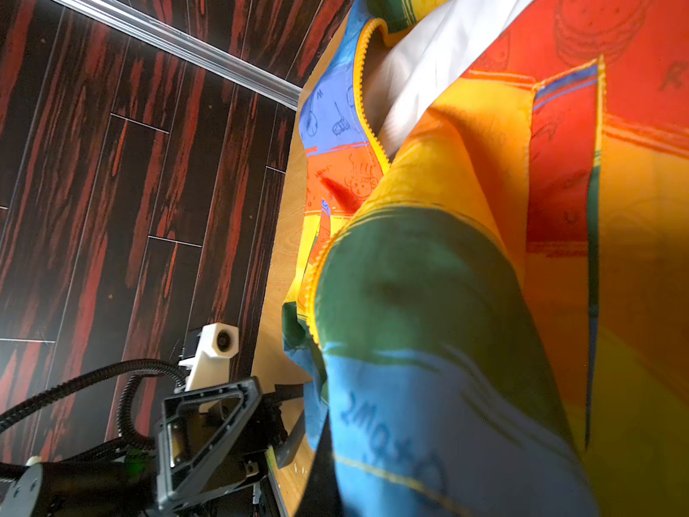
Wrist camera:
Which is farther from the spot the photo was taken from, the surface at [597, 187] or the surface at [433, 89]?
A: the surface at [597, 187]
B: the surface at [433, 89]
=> B
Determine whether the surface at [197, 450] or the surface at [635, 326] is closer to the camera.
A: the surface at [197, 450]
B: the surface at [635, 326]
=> B
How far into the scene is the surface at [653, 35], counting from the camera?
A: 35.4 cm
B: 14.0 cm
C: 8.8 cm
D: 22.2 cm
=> C
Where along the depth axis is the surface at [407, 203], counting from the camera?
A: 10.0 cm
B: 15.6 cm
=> A
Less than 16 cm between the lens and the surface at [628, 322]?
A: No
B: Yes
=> B
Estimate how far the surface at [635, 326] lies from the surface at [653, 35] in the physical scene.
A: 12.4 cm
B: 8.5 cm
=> B
